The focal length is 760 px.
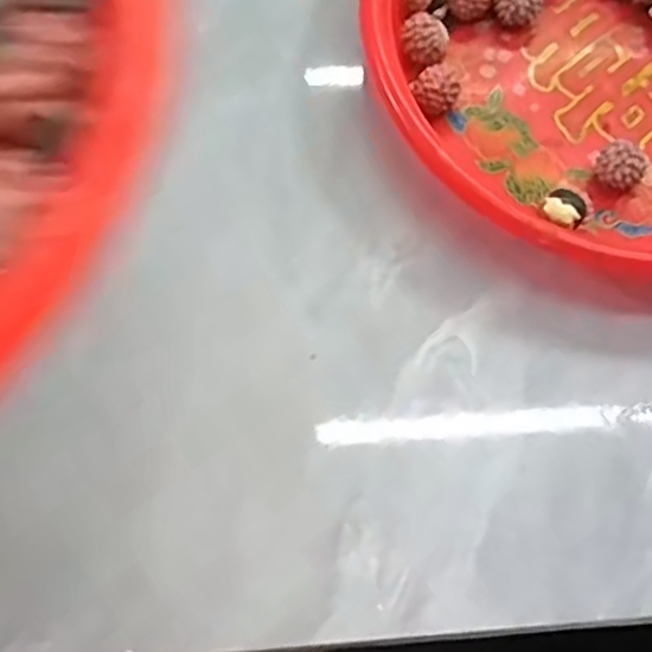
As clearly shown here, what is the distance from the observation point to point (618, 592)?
0.251 m

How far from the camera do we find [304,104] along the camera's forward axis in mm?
329

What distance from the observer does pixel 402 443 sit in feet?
0.892

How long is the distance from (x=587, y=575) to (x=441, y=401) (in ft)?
0.257

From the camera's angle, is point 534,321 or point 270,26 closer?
point 534,321

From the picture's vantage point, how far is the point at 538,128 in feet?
1.021

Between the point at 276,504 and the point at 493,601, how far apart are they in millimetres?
81

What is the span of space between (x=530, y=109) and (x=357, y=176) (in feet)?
0.263

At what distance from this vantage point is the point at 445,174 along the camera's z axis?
282 mm

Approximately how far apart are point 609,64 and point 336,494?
0.216 meters

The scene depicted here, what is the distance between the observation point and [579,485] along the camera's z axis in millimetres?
266

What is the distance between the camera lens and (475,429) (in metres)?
0.273

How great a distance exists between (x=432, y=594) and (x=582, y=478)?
0.068 metres

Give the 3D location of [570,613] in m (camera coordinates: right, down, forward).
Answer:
(0.083, 0.097, 0.250)

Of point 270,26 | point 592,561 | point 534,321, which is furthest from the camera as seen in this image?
point 270,26

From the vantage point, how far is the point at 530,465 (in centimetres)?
26.9

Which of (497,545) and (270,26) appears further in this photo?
(270,26)

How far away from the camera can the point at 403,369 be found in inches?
11.07

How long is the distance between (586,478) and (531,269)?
0.081 metres

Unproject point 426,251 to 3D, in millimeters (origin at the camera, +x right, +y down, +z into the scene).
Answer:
(40, -29, 296)

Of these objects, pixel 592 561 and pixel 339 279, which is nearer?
pixel 592 561

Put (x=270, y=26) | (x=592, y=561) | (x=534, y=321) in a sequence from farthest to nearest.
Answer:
(x=270, y=26) → (x=534, y=321) → (x=592, y=561)

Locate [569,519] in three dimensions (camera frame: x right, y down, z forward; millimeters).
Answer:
(87, 69, 262)
